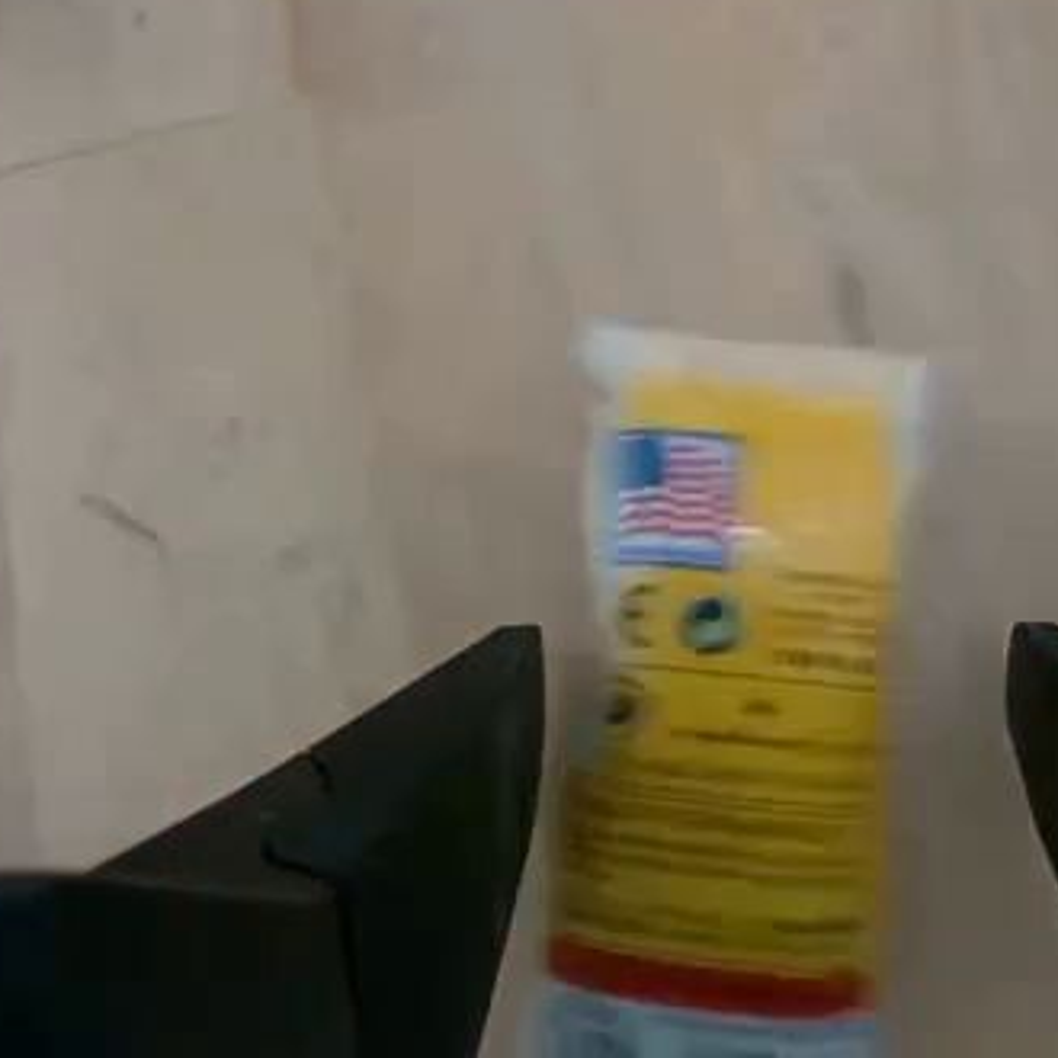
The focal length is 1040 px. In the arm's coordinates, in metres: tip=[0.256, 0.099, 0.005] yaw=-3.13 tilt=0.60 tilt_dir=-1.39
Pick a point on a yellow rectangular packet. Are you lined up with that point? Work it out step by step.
Yellow rectangular packet: pixel (716, 931)
Spot straight below the gripper: (776, 666)
Offset right in the image ≈ -0.006 m
Offset up in the image ≈ -0.025 m
Image right, in the arm's axes = (cos(yaw), sin(yaw)) = (cos(-3.13), sin(-3.13)) = (-1.000, -0.012)
Image up, in the arm's axes = (-sin(yaw), cos(yaw)) = (0.012, -1.000)
Move = offset right × image right + offset up × image up = -0.006 × (-1.000, -0.012) + (-0.025) × (0.012, -1.000) = (0.006, 0.025) m
Target = tip + move = (0.256, 0.099) + (0.006, 0.025) = (0.262, 0.124) m
Distance to move = √(0.006² + 0.025²) = 0.026 m
Lined up (within 0.02 m)? 0.026 ≥ 0.02, so no
